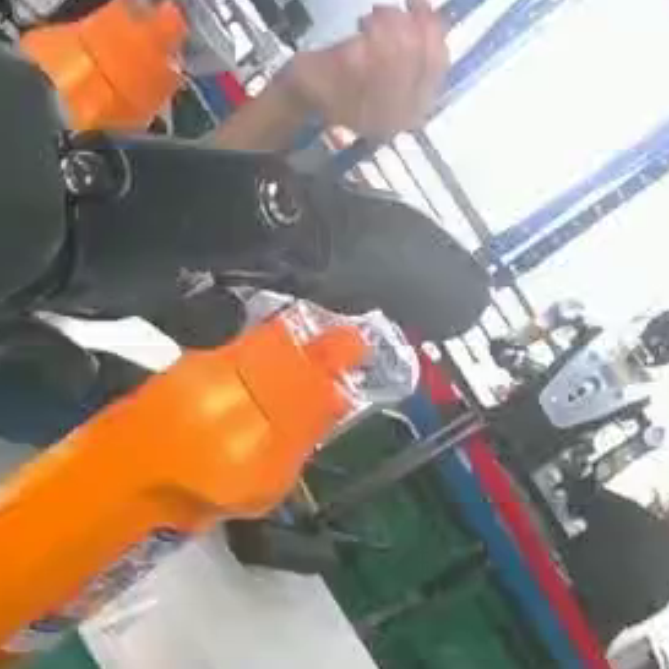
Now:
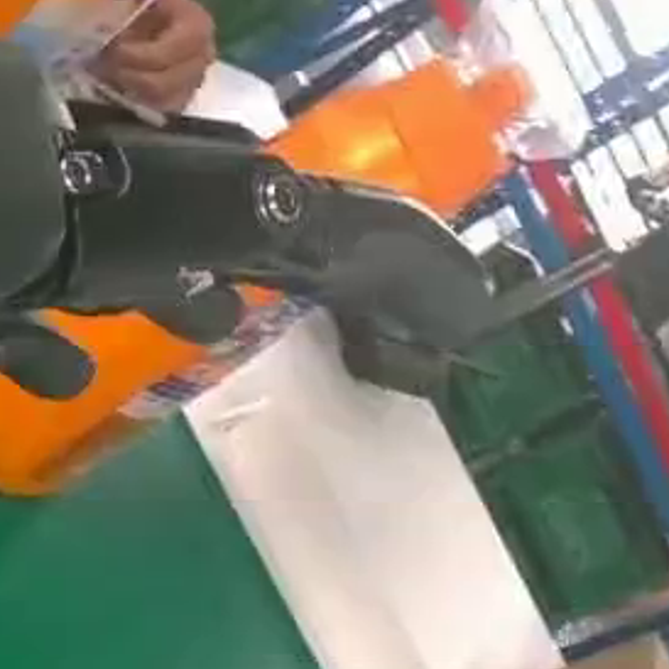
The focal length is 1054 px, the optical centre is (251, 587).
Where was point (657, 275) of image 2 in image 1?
[528, 426]
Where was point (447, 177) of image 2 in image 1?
[295, 423]
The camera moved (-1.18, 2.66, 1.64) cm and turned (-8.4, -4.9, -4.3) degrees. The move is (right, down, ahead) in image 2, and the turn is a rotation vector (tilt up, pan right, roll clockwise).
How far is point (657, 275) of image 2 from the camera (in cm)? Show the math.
In image 1: (528, 426)
Lens distortion: small
Corrected for the turn = (528, 426) rotated by (8.4, 4.9, 4.3) degrees = (656, 283)
Shift in y = 283 - 275 = 8 px, too small to triangulate
Estimated depth: about 324.2 cm
